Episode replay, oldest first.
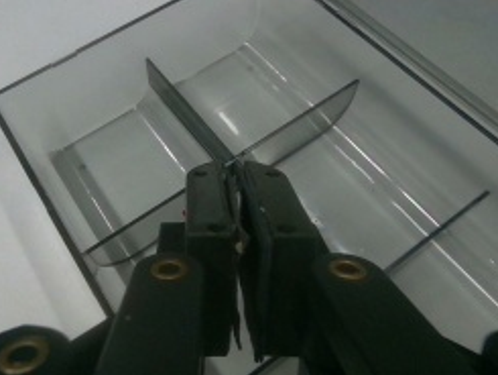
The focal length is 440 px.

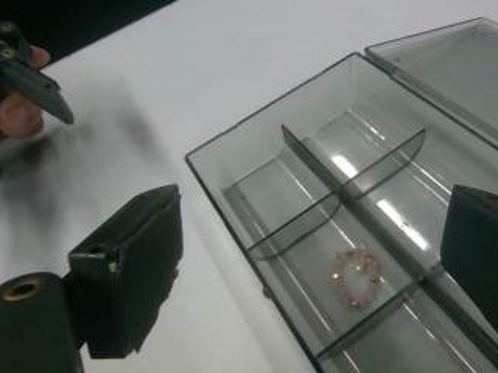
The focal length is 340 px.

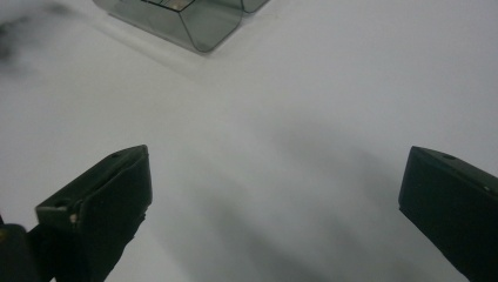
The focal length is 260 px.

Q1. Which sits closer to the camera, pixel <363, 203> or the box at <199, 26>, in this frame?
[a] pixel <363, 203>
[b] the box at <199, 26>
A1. a

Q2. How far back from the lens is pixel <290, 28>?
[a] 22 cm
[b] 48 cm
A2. a

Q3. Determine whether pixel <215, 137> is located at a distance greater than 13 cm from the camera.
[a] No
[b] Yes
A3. b

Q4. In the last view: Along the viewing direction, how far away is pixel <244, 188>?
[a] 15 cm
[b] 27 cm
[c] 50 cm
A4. a

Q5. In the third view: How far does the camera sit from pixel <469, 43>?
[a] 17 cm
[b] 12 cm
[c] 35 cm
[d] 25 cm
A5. a

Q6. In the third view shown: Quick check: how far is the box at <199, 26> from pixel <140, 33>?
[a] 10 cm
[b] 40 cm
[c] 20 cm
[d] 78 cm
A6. a

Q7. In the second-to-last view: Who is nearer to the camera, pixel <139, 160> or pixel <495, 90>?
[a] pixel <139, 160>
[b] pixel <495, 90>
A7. b

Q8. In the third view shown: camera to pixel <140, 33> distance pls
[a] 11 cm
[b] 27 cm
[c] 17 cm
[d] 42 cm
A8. b

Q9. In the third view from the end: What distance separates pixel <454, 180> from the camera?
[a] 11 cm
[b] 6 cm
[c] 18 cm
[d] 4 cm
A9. c

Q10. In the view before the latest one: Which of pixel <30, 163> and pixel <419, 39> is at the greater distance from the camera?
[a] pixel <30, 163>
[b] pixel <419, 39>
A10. a

